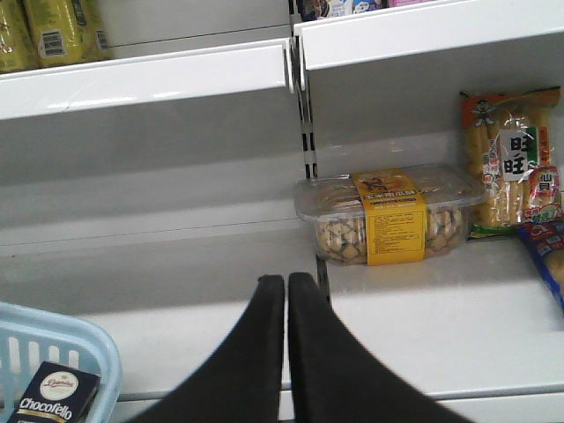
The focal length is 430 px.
The real-world width of the yellow label near <394, 204> is close to 0.072 m.
Between the basket and the yellow label near <394, 204>, the object deeper in the scene is the yellow label.
